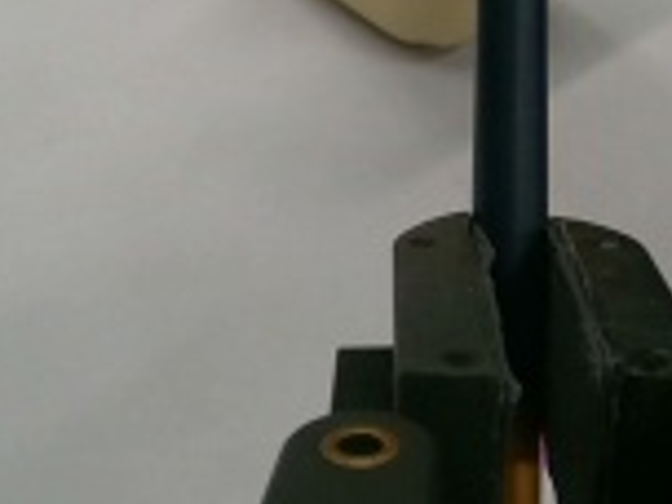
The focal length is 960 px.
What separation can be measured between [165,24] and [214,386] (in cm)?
13.6

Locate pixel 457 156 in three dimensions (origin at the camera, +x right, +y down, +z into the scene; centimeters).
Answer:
(3.6, -2.8, 28.3)

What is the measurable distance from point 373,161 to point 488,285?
0.619 feet

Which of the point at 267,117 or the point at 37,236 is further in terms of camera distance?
the point at 267,117

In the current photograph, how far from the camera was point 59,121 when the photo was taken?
0.890 ft

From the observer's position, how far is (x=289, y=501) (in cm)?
6.6

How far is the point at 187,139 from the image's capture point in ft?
0.896

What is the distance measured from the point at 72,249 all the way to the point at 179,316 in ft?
0.108

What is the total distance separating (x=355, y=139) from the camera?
28.2 cm

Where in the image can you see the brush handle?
(510,28)

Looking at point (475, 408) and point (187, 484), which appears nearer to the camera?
point (475, 408)

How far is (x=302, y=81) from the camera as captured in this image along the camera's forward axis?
0.973 feet

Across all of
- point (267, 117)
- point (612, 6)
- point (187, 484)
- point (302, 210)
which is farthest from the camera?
point (612, 6)

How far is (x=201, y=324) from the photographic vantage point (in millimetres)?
230

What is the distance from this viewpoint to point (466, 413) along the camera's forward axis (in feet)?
0.249

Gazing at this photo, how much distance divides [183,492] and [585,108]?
7.17 inches

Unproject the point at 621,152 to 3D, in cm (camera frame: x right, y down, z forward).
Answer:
(8.9, -3.1, 29.4)

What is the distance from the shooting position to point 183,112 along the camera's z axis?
280 millimetres
